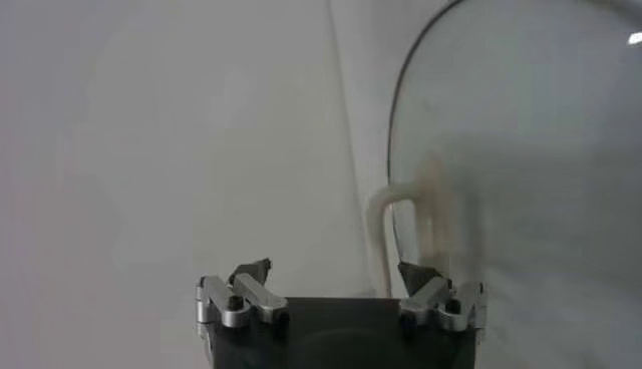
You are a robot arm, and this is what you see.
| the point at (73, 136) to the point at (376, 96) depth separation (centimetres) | 8.8 |
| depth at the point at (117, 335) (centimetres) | 48.9 |
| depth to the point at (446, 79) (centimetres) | 20.2 |
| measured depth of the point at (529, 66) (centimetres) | 13.9 |
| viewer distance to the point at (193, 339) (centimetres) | 50.8 |
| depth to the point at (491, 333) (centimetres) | 20.5 |
